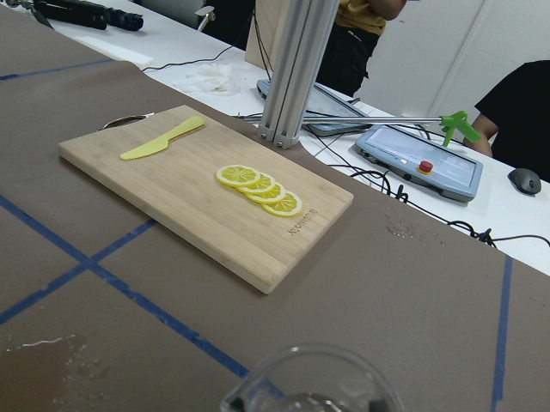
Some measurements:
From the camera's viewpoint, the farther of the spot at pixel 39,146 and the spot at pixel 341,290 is the spot at pixel 39,146.
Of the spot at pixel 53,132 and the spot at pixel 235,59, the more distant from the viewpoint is the spot at pixel 235,59.
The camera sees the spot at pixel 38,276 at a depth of 36.1 cm.
